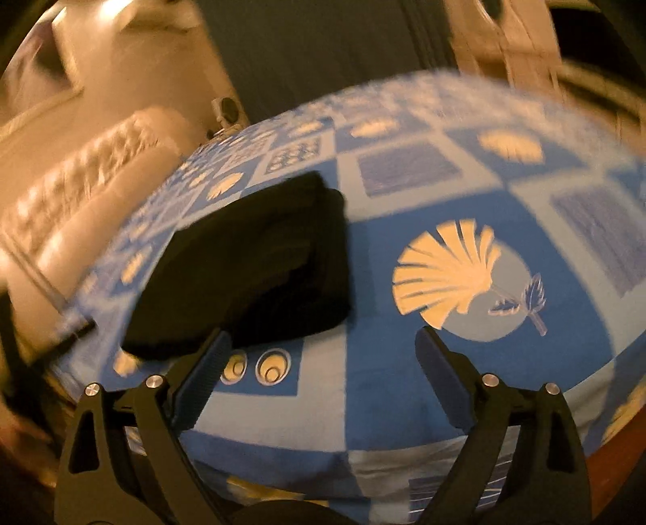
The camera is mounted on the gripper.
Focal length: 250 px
Input: hey which is further back, pixel (359, 158) or pixel (212, 137)
Output: pixel (212, 137)
Input: Determine whether pixel (147, 181) is located at a distance greater than 18in from the camera.
Output: Yes
Input: please estimate depth for pixel (491, 107)
In inches, please. Leave out the unit.
Output: 19
Input: Estimate, in the real 3D scene, the distance from pixel (212, 137) to pixel (139, 221). In inches, please. Leave out the unit.
Output: 50
Input: Report the depth value at pixel (468, 332). In inches, please. Leave out the unit.
Output: 6
Input: Which lies at a shorter distance from the camera: pixel (145, 105) or pixel (139, 221)?
Output: pixel (139, 221)
